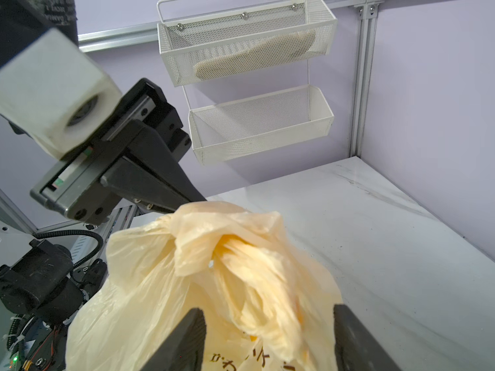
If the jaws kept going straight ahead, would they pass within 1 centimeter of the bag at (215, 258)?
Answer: No
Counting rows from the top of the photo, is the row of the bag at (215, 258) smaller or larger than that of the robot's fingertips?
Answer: Smaller
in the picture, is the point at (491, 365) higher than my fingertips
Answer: No
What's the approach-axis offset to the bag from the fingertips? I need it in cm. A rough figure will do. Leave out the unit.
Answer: 2
